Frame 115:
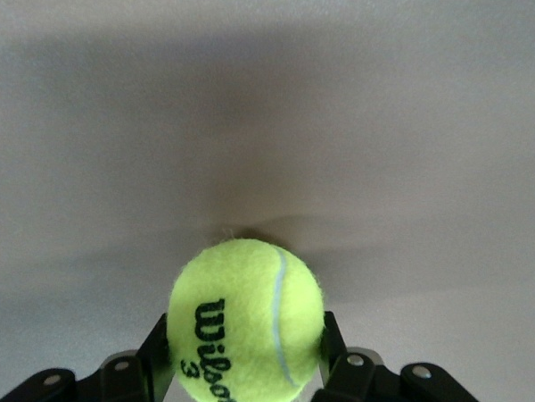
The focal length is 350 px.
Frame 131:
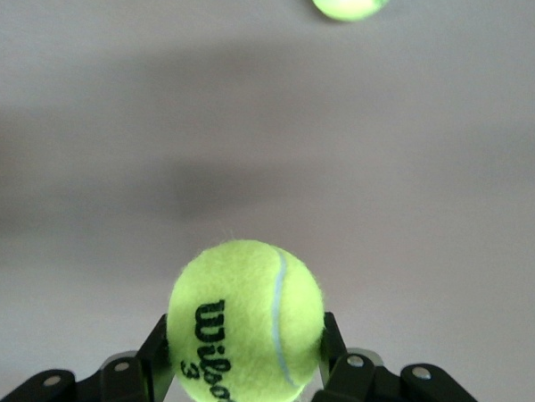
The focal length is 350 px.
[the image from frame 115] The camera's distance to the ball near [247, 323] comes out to 4 in.
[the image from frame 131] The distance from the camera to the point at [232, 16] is 11 in.
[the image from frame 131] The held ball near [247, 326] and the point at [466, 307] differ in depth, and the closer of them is the held ball near [247, 326].
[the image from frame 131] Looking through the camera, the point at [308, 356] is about 5 in away.
